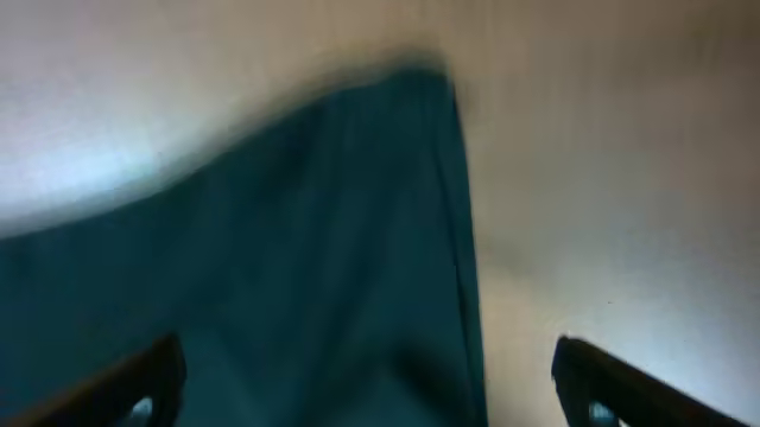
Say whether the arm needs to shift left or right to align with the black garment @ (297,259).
left
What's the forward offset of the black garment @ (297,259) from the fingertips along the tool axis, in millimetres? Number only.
102
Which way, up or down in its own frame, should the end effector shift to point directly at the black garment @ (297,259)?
down
